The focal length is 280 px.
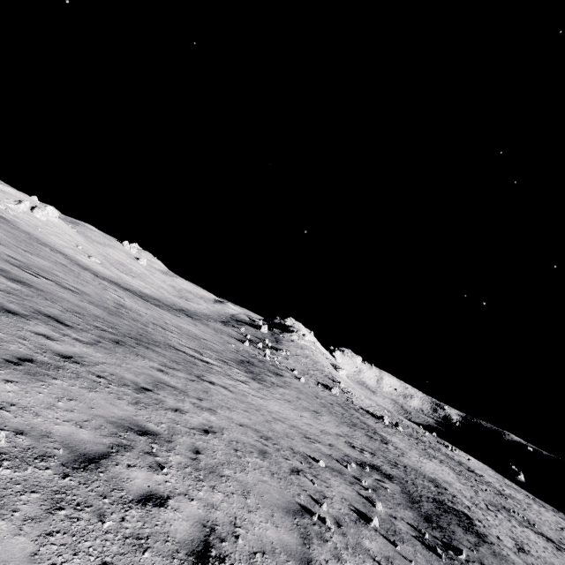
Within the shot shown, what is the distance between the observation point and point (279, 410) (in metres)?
17.2

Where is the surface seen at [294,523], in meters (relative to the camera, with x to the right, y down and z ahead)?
(0.26, 5.16, 6.06)

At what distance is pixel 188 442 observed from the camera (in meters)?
6.76

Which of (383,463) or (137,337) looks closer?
(137,337)

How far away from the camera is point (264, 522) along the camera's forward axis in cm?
546

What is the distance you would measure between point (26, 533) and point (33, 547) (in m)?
0.18

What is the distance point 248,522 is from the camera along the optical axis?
5.17m

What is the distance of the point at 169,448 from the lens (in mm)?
6027

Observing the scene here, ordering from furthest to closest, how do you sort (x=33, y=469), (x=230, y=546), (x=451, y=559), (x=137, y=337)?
1. (x=137, y=337)
2. (x=451, y=559)
3. (x=230, y=546)
4. (x=33, y=469)

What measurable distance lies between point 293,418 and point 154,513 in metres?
14.3

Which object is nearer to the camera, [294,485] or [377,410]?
[294,485]

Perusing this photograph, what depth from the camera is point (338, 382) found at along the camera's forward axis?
2876 inches

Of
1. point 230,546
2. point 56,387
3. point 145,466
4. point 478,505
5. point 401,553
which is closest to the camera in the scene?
point 230,546

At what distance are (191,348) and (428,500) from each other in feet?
55.8

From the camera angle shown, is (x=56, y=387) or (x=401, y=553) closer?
(x=56, y=387)

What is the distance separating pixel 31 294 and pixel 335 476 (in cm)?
1310

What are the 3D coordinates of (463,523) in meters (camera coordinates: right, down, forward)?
(9.26, 12.39, 14.49)

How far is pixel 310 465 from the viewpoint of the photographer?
34.4 feet

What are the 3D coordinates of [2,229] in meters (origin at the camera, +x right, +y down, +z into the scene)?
(-19.19, -3.66, 19.34)

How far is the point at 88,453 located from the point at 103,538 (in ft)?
5.08

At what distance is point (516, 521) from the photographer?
26469mm

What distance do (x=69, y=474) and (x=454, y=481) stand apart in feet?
126

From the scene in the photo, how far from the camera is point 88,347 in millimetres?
8820
